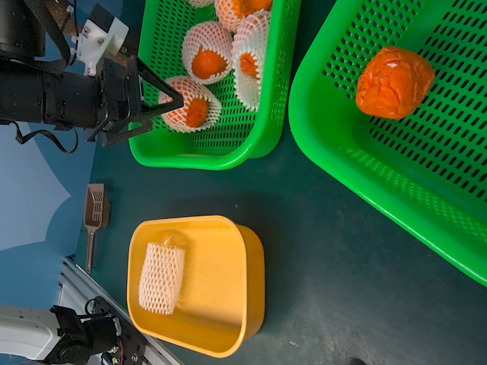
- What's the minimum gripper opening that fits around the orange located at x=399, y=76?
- 5.7 centimeters.
